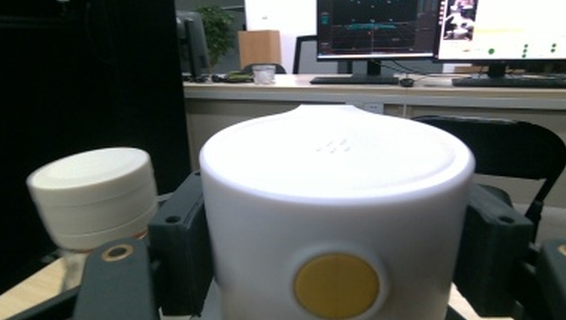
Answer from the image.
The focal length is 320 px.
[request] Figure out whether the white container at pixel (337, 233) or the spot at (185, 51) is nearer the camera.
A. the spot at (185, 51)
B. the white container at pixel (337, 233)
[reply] B
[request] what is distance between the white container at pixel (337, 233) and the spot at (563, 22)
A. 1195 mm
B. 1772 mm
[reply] B
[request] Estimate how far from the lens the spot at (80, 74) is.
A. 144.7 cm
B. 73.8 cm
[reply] A
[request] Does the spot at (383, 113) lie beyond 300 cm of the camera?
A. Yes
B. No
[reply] B
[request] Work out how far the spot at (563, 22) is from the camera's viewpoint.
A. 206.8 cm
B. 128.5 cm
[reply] B
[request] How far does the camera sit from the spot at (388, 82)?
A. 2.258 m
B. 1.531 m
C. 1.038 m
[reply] B
